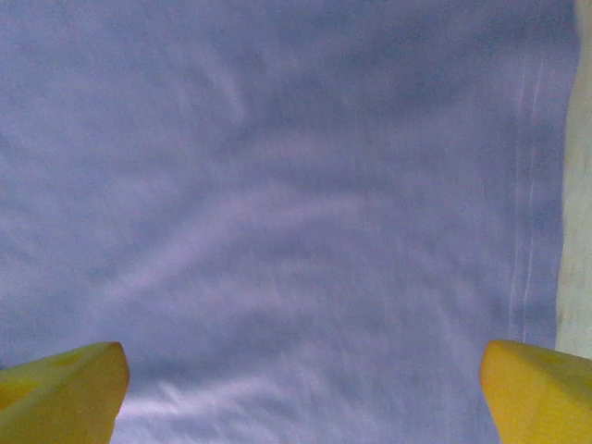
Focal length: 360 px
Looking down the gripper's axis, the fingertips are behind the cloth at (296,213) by 104 mm.
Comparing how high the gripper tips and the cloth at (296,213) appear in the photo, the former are lower.
